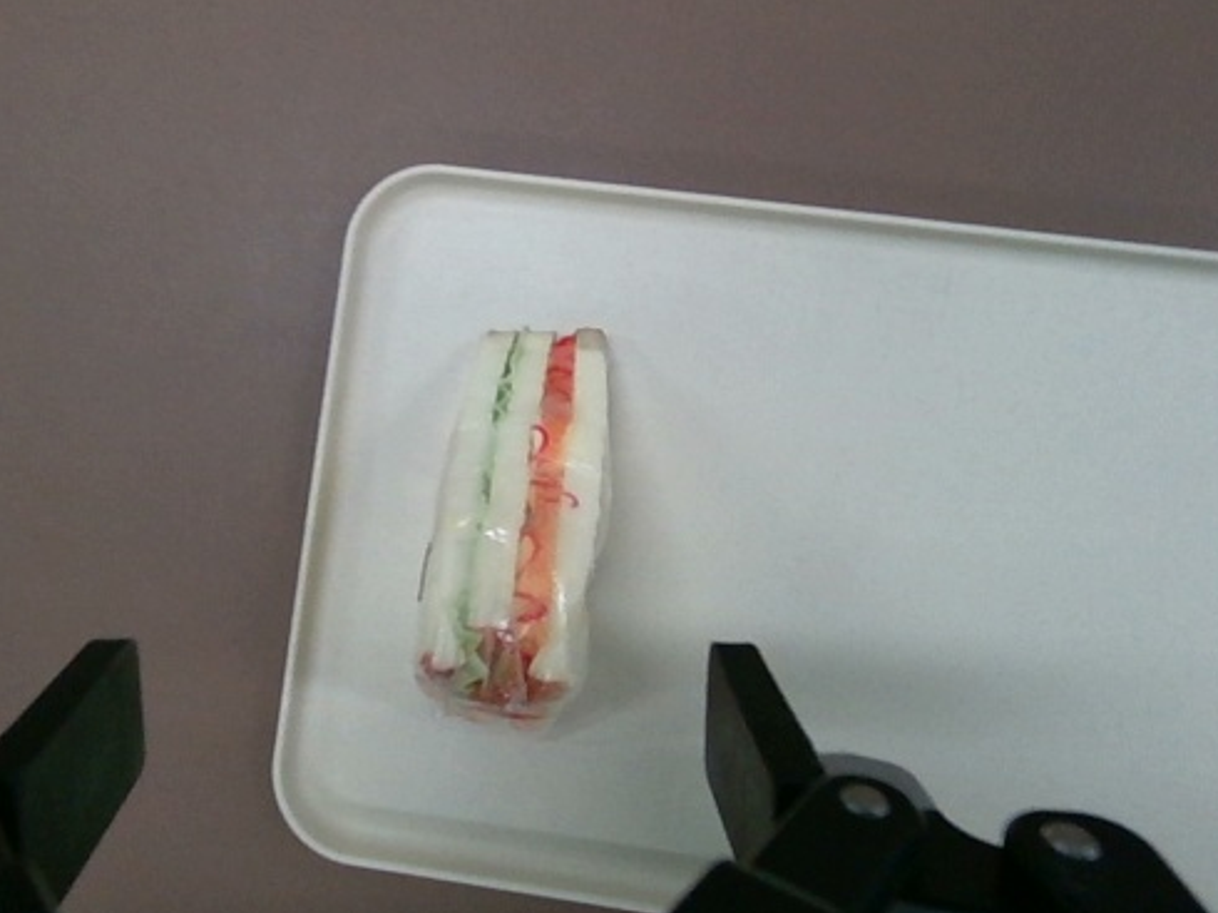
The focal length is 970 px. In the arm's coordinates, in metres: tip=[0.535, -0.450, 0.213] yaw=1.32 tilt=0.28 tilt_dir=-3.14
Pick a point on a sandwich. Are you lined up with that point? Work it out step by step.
Sandwich: at (518, 526)
Where the gripper would land: (498, 557)
Error right in the picture ~ 0.006 m
Error up in the picture ~ 0.010 m
Picture right, in the arm's axes = (cos(yaw), sin(yaw)) = (cos(1.32), sin(1.32)) = (0.248, 0.969)
Picture up, in the arm's axes = (-sin(yaw), cos(yaw)) = (-0.969, 0.248)
Move = error right * picture right + error up * picture up = 0.006 * (0.248, 0.969) + 0.010 * (-0.969, 0.248) = (-0.008, 0.008) m
Target = tip + move = (0.535, -0.450) + (-0.008, 0.008) = (0.527, -0.442) m
Distance to move = sqrt((-0.008)**2 + 0.008**2) = 0.011 m
Lined up (within 0.02 m)? 0.011 < 0.02, so yes
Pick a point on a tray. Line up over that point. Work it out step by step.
Tray: at (943, 483)
Where the gripper would land: (498, 557)
Error right in the picture ~ 0.161 m
Error up in the picture ~ 0.019 m
Picture right, in the arm's axes = (cos(yaw), sin(yaw)) = (cos(1.32), sin(1.32)) = (0.248, 0.969)
Picture up, in the arm's axes = (-sin(yaw), cos(yaw)) = (-0.969, 0.248)
Move = error right * picture right + error up * picture up = 0.161 * (0.248, 0.969) + 0.019 * (-0.969, 0.248) = (0.022, 0.161) m
Target = tip + move = (0.535, -0.450) + (0.022, 0.161) = (0.557, -0.289) m
Distance to move = sqrt(0.022**2 + 0.161**2) = 0.162 m
Lined up before moving (within 0.02 m)? 0.162 >= 0.02, so no
